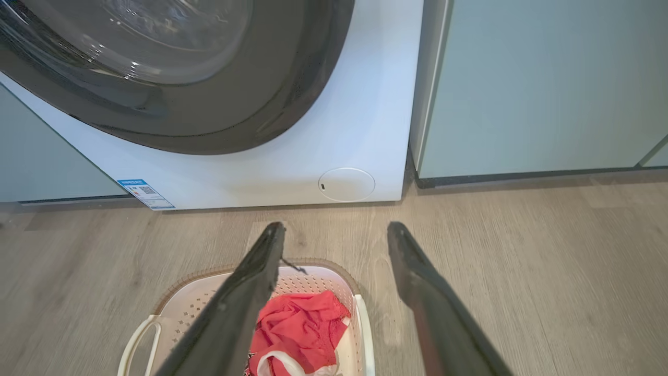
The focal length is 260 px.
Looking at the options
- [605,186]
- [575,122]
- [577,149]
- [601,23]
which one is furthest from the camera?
[605,186]

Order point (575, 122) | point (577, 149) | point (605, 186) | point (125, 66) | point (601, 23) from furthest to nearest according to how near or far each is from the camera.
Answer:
1. point (605, 186)
2. point (577, 149)
3. point (575, 122)
4. point (125, 66)
5. point (601, 23)

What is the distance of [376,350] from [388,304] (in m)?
0.075

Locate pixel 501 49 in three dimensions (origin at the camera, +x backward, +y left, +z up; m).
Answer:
(-0.314, -0.211, 0.170)

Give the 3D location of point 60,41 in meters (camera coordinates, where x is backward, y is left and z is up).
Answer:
(-0.310, 0.348, 0.186)

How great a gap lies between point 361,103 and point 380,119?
0.132 ft

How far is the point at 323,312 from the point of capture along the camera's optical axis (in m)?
0.404

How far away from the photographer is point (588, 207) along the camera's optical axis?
0.512 m

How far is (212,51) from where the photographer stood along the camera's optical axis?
0.318 metres

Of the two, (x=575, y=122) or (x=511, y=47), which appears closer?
(x=511, y=47)

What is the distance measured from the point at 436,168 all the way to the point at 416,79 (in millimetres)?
190

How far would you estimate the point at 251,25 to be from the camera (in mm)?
269

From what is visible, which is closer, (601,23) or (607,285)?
(601,23)

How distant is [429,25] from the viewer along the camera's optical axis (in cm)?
29.9

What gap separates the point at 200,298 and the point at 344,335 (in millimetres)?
234

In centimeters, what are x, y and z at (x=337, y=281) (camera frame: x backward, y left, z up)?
(-37.8, -0.8, -14.0)

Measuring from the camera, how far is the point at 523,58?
0.321m

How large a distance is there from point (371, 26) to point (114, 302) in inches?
27.79

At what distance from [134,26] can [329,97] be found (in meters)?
0.260

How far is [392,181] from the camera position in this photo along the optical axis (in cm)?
50.4

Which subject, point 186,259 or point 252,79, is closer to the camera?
point 252,79

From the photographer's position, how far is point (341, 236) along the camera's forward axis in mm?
550

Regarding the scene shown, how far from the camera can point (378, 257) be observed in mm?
513
